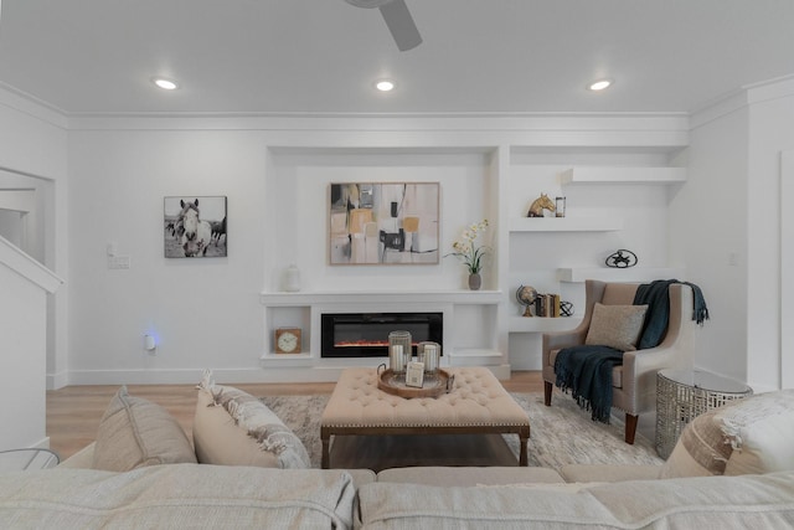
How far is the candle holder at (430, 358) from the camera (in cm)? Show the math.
Endpoints: (427, 341), (427, 374)
Actual size ≈ 20.7 cm
Apparent size = 374 − 341 = 33 px
Focal length ≈ 360 px
Distance = focal length × actual size / apparent size = 360 × 20.7 / 33 = 225.8 cm
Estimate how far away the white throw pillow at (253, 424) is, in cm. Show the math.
Endpoints: (194, 447), (305, 447)
Actual size ≈ 27.9 cm
Apparent size = 305 − 194 = 111 px
Distance = focal length × actual size / apparent size = 360 × 27.9 / 111 = 90.5 cm
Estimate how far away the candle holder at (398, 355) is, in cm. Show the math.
Endpoints: (400, 330), (400, 372)
Actual size ≈ 26.9 cm
Apparent size = 372 − 330 = 42 px
Distance = focal length × actual size / apparent size = 360 × 26.9 / 42 = 230.6 cm
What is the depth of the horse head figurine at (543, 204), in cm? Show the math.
Endpoints: (528, 208), (555, 208)
Actual size ≈ 27.3 cm
Apparent size = 555 − 528 = 27 px
Distance = focal length × actual size / apparent size = 360 × 27.3 / 27 = 364.0 cm
